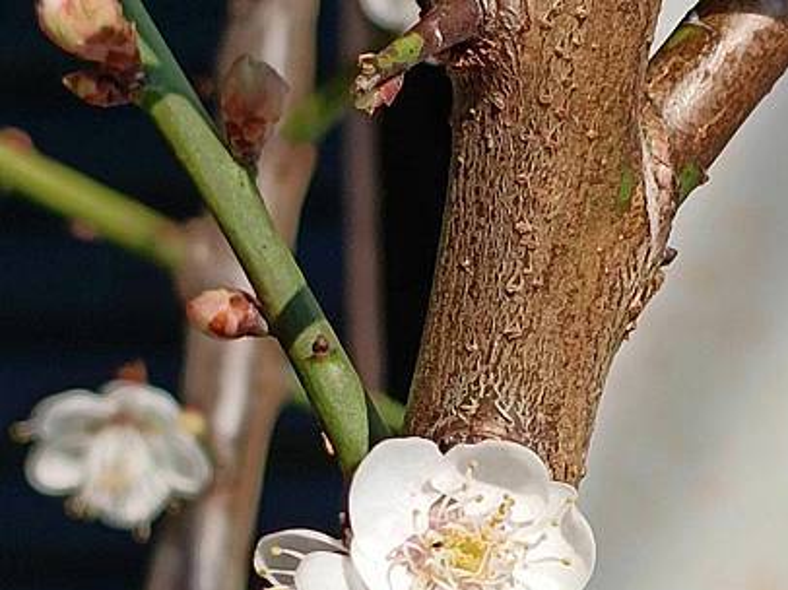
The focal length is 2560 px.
Guess how far the white flower petal at (391, 491) is from the lens. Answer in centimeters. Round it. Digits only.
26
Need the reddish bud scale at (251, 107)'s length. Answer in centimeters. Round it. Digits only.
1
Compute the norm of the vector from the reddish bud scale at (251, 107) to the white flower petal at (391, 491). Answer in centimeters. Round it. Digits only.
4
What depth would a depth sensor at the camera report for the reddish bud scale at (251, 107)? Answer in centimeters. Round it. Digits only.
27
